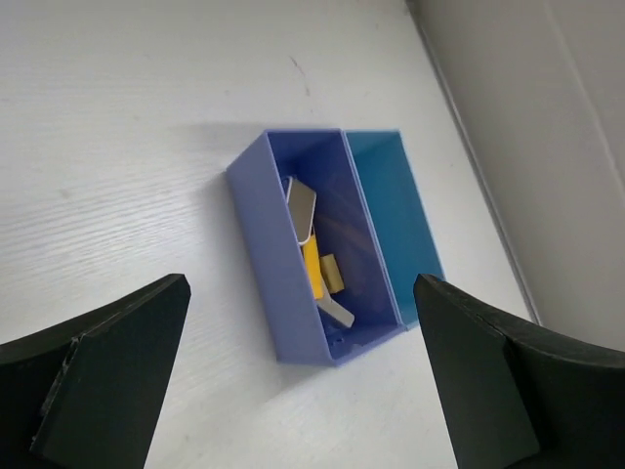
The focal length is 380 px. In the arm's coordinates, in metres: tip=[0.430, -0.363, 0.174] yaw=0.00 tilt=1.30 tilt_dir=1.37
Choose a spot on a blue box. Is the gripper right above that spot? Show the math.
Blue box: at (315, 156)
Spot straight below the gripper: (180, 325)
Offset right in the image ≈ 0.087 m
Offset up in the image ≈ 0.144 m
Image right, in the arm's axes = (cos(yaw), sin(yaw)) = (cos(0.00), sin(0.00)) = (1.000, 0.000)
Image up, in the arm's axes = (-sin(yaw), cos(yaw)) = (0.000, 1.000)
Move = offset right × image right + offset up × image up = 0.087 × (1.000, 0.000) + 0.144 × (0.000, 1.000) = (0.087, 0.144) m
Goal = tip + move = (0.430, -0.363) + (0.087, 0.144) = (0.517, -0.219) m
Length of the move = √(0.087² + 0.144²) = 0.168 m
Lined up (within 0.02 m)? 0.168 ≥ 0.02, so no
